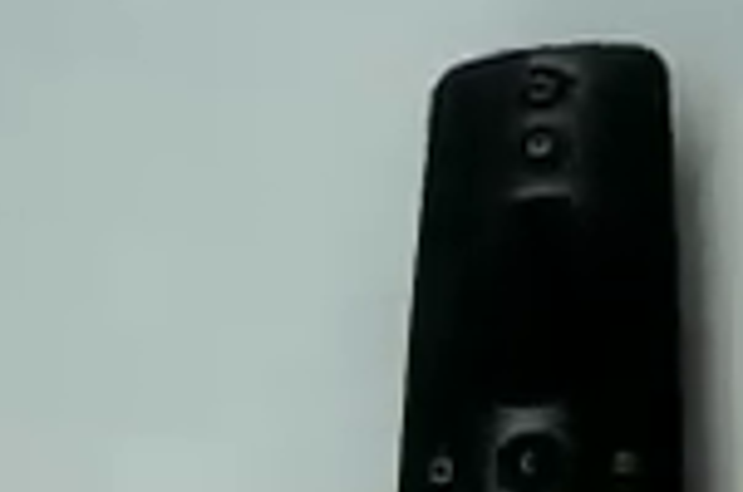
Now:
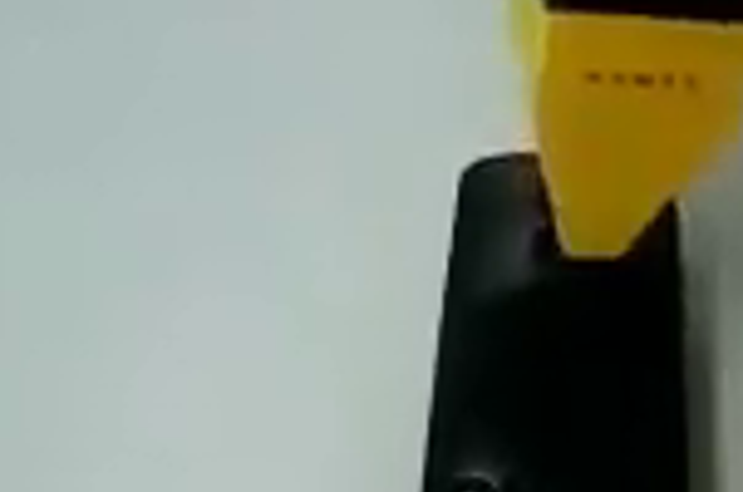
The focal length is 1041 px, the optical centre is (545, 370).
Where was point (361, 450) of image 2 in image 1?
[356, 388]
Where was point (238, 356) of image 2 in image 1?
[223, 283]
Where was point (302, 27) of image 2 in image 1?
out of view
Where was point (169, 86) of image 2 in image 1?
out of view
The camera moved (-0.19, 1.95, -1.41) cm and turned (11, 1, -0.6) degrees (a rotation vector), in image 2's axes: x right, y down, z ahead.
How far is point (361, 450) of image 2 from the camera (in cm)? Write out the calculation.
In image 1: (356, 388)
Lens distortion: small
Corrected for the turn = (356, 388) rotated by (-11, -1, 0.6) degrees = (331, 589)
Disparity in y = 589 − 450 = 139 px
Pixels from centre = 589 − 370 = 219 px
Depth = (focal length × move down − pixels from centre × move ahead) ÷ disparity = (1041 × 1.95 − 219 × (-1.41)) ÷ 139 = (2029.95 − (-308.79)) ÷ 139 = 2338.74 ÷ 139 = 16.8 cm
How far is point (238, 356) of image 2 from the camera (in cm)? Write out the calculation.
In image 1: (223, 283)
Lens distortion: too large to triangulate
Estimated depth ≈ 17.8 cm
